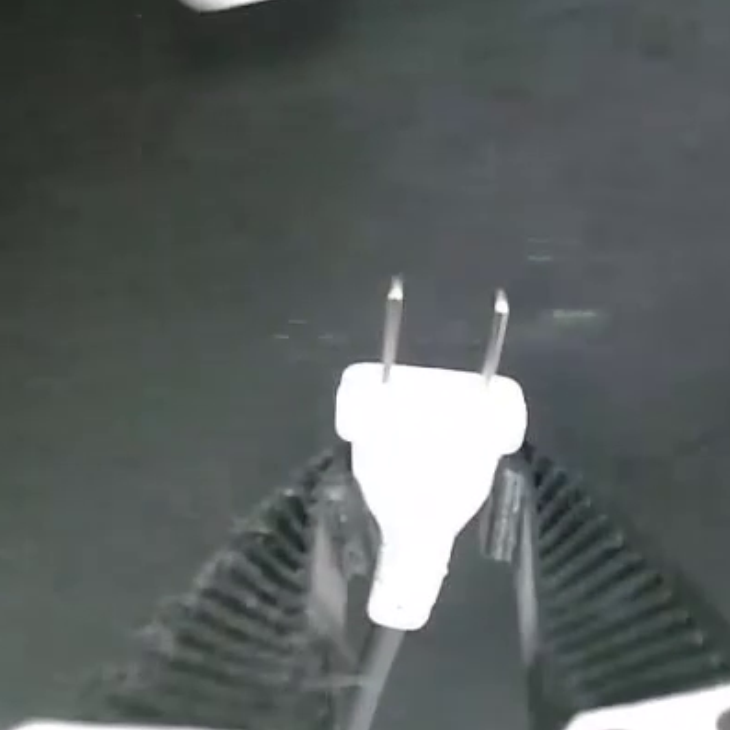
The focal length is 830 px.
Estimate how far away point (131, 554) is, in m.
0.159
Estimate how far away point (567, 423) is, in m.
0.169
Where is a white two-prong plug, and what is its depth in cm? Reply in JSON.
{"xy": [431, 431], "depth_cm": 11.8}
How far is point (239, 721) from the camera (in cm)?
8.0
